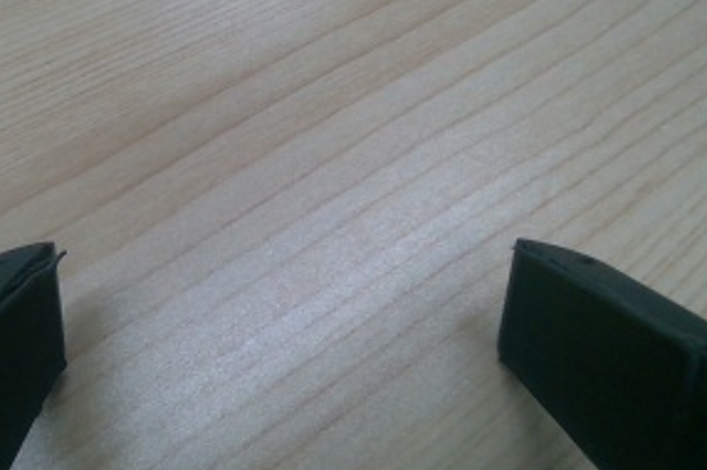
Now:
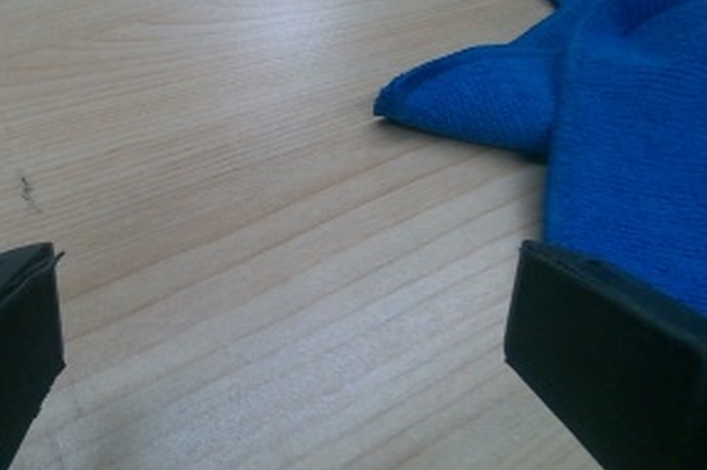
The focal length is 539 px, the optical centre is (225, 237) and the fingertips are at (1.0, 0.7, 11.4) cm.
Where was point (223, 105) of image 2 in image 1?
[95, 0]
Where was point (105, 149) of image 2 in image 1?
out of view
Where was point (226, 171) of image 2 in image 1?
[97, 84]
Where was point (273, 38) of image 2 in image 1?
out of view
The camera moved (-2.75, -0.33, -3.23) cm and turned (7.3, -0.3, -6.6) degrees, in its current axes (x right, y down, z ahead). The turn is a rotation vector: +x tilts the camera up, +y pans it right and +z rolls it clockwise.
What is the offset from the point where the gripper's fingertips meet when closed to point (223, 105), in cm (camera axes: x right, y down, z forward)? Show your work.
Same point in image 1: (95, 0)
Lens distortion: small
With the camera's turn undone = (95, 0) rotated by (-7.3, 0.3, 6.6) degrees = (127, 66)
Disparity in x = 127 - 223 = -96 px
Pixels from centre = 127 - 225 = -98 px
Depth = (focal length · move right - pixels from centre · move ahead) / disparity = (539 · (-2.75) - (-98) · (-3.23)) / (-96) = (-1482.25 - 316.54) / (-96) = -1798.79 / (-96) = 18.7 cm
Right of the camera = (x - centre x) · depth / focal length = (223 - 225) · 18.7 / 539 = -0.1 cm
Down from the camera = (y - centre y) · depth / focal length = (105 - 237) · 18.7 / 539 = -4.6 cm
From the fingertips = (right, down, depth) - fingertips = (-0.1, -4.6, 18.7) - (1.0, 0.7, 11.4) = (-1.1, -5.3, 7.3) cm
Would closing now pinch that exact spot? no
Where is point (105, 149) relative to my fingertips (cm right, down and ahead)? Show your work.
Same point in image 1: out of view, so can't triangulate
Depth ≈ 17.3 cm
Right of the camera = (x - centre x) · depth / focal length = (105 - 225) · 17.3 / 539 = -3.9 cm
Down from the camera = (y - centre y) · depth / focal length = (149 - 237) · 17.3 / 539 = -2.8 cm
From the fingertips = (right, down, depth) - fingertips = (-3.9, -2.8, 17.3) - (1.0, 0.7, 11.4) = (-4.9, -3.5, 5.9) cm
Would closing now pinch that exact spot? no
